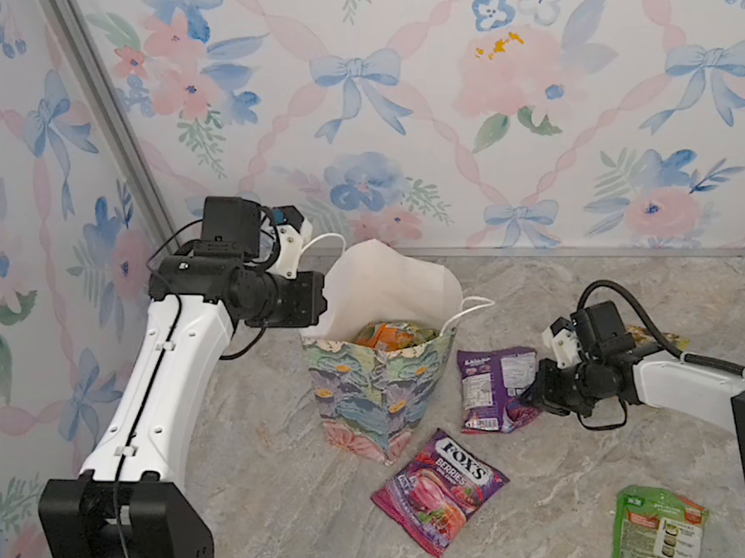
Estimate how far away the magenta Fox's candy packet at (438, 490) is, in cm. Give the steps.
True size ≈ 11.5 cm
Opposite edges: (407, 464), (468, 517)
Apparent size = sqrt((468 - 407)^2 + (517 - 464)^2) = 81 px
Focal length ≈ 620 px
Distance from the camera = focal length * true size / apparent size = 620 * 11.5 / 81 = 88.0 cm
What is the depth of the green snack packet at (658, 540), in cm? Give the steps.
True size ≈ 12.6 cm
Opposite edges: (612, 537), (704, 544)
Apparent size = sqrt((704 - 612)^2 + (544 - 537)^2) = 92 px
Distance from the camera = focal length * true size / apparent size = 620 * 12.6 / 92 = 84.9 cm
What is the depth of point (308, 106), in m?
1.023
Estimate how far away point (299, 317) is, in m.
0.733
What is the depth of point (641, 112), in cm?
104.3
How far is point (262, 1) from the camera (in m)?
0.906
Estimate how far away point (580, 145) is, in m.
1.088
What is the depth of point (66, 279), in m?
0.908
